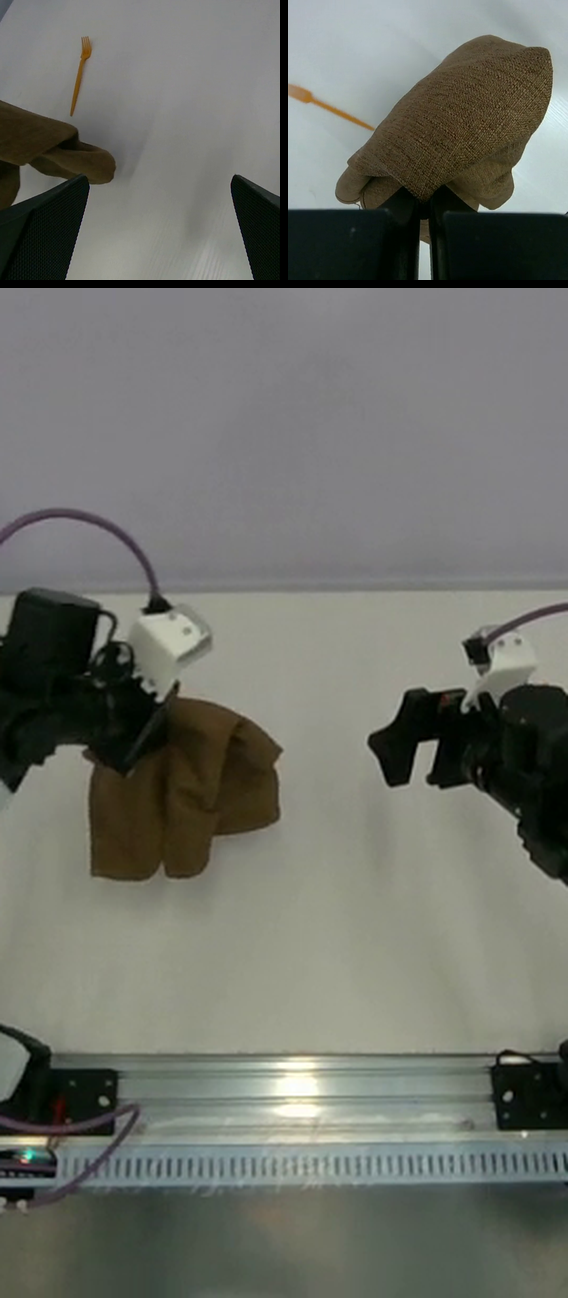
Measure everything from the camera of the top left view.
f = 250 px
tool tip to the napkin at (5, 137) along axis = 0.066 metres
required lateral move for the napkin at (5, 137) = left
